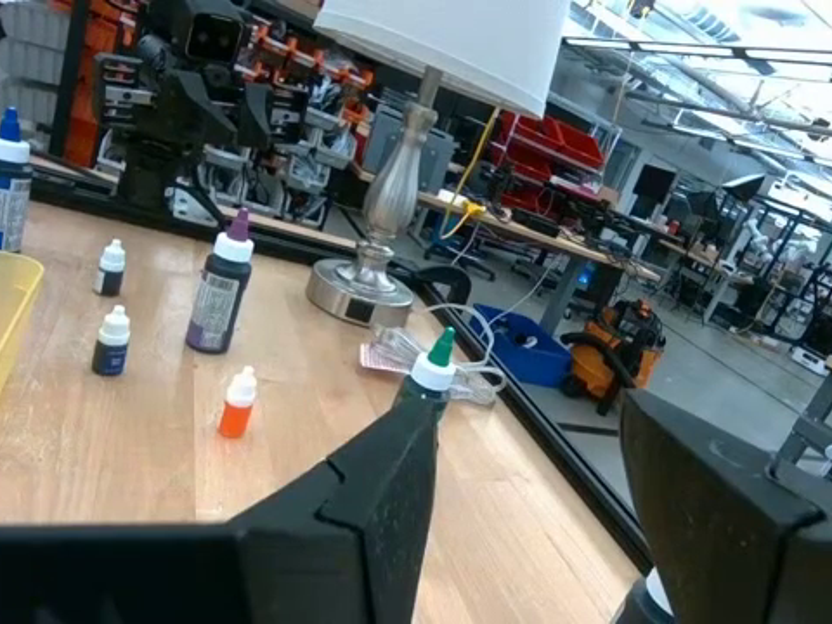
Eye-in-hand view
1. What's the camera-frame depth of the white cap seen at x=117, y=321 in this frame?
14.4 inches
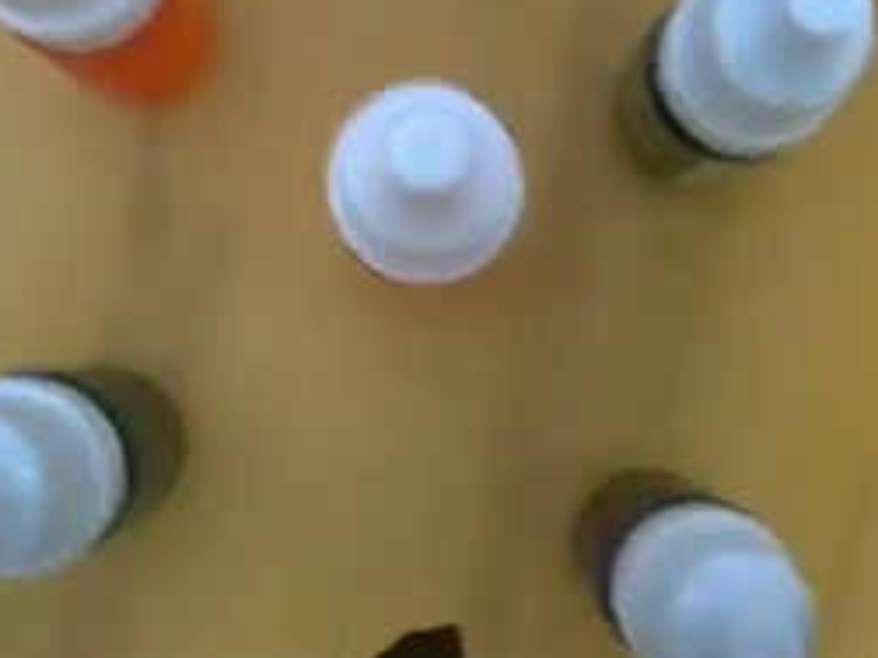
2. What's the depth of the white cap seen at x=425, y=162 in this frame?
3.6 inches
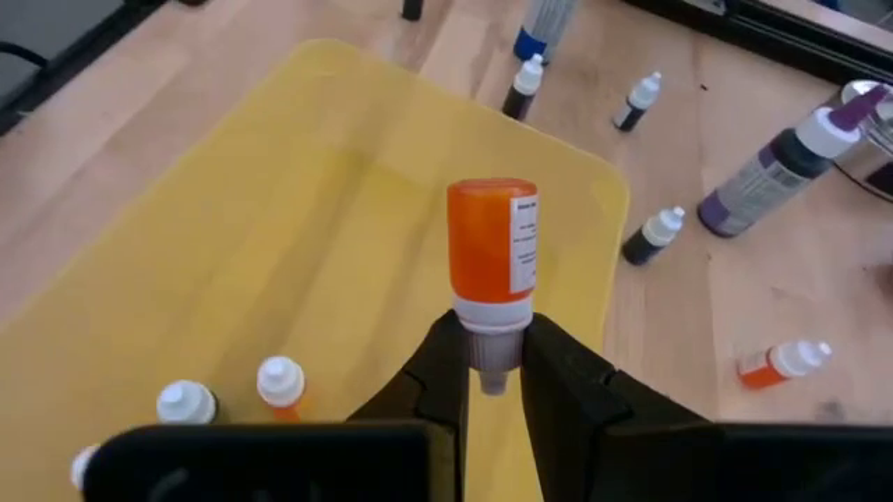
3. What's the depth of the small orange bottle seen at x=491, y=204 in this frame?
3.6 inches
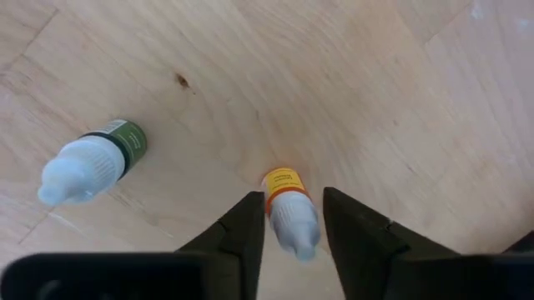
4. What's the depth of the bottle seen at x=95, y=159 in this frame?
3.1 inches
